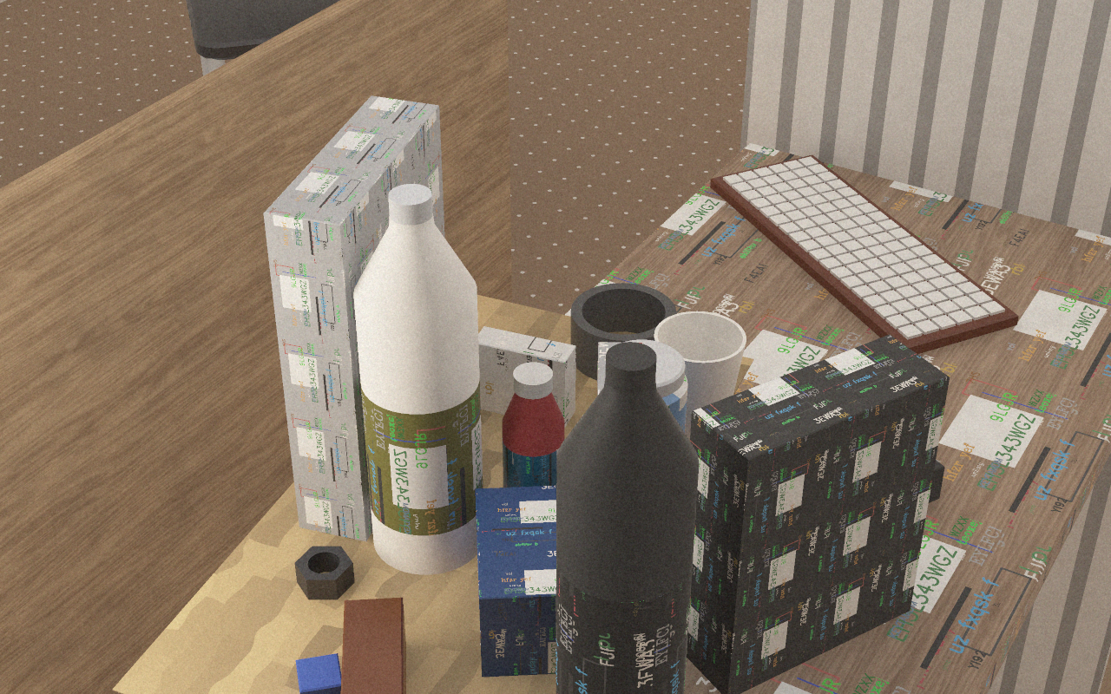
Prompt: how wide would u say the bottle at (x=420, y=391) is
[feet] Tell me briefly.
Response: About 0.3ft across.

Prompt: the nut at (x=324, y=563) or the keyboard at (x=863, y=255) nearer to camera
Tell me briefly.
Response: Going with the nut.

Prompt: Exceeds 0.06ft in width: the nut at (x=324, y=563)?
Response: Yes

Prompt: what depth is the bottle at (x=420, y=391) at
[feet] Tell me briefly.
Response: Approximately 3.8ft.

